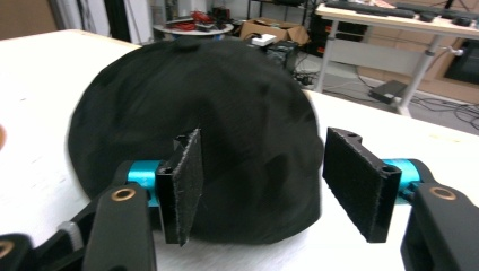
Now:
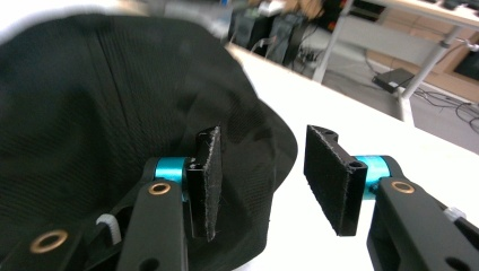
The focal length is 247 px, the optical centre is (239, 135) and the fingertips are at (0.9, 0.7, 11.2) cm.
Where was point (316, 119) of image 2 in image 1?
[333, 122]
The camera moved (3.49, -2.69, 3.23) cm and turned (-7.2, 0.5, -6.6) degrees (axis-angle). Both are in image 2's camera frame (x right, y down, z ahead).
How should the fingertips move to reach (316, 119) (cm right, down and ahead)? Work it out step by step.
Same point in image 1: (333, 122)
Lens distortion: small, but there's too little parallax to triangulate reliably
Estimated depth ≈ 31.8 cm
Right of the camera = (x - centre x) × depth / focal length = (316 - 239) × 31.8 / 247 = 9.9 cm
Down from the camera = (y - centre y) × depth / focal length = (119 - 135) × 31.8 / 247 = -2.1 cm
Offset = (right, down, depth) - fingertips = (9.9, -2.1, 31.8) - (0.9, 0.7, 11.2) = (9.0, -2.8, 20.6) cm
Between the fingers? no
